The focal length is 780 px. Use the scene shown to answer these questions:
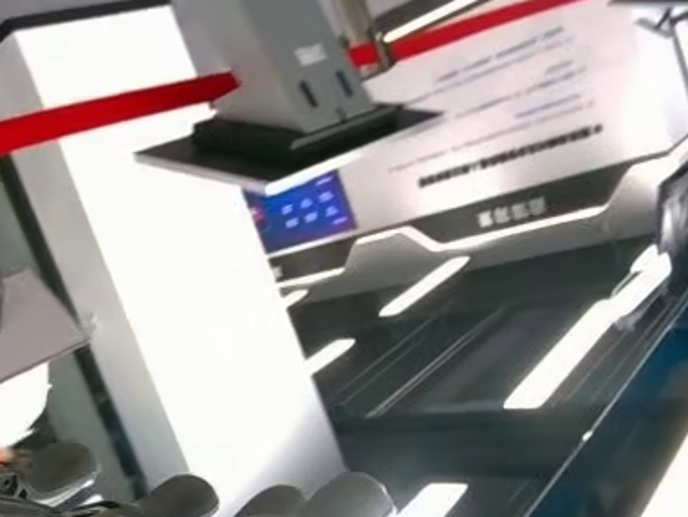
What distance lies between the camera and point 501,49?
653.6cm

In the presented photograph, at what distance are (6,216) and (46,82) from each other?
71.7 cm

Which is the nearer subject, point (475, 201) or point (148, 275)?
point (148, 275)

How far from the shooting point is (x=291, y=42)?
131.7 cm

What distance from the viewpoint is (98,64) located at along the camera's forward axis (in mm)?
3425

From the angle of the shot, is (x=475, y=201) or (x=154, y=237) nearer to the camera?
(x=154, y=237)

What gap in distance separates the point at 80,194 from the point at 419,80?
428.2cm

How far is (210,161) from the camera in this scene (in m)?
1.253

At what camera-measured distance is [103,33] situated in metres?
3.479

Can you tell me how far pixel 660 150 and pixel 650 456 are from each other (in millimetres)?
3559

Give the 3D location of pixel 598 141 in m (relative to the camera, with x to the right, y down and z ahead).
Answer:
(1.880, -0.871, 6.447)

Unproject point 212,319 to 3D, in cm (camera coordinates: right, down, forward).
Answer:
(-60.2, 27.5, 348.8)

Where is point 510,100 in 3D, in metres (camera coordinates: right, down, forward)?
(1.267, -1.241, 6.615)

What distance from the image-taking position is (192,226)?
11.454 feet

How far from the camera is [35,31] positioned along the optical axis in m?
3.238

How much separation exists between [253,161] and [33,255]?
259.1 cm

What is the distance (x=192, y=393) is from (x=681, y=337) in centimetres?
225.8

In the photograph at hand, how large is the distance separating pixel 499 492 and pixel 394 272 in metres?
3.524

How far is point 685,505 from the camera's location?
2743 mm

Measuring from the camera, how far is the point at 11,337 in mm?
1345
